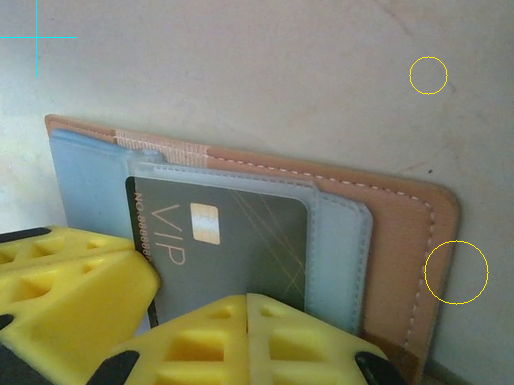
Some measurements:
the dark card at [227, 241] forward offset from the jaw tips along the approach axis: 7 mm.
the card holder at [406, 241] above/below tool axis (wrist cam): Up 32 mm.
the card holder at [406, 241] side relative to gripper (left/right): Right.
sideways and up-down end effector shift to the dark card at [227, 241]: Left 6 mm, then up 18 mm.
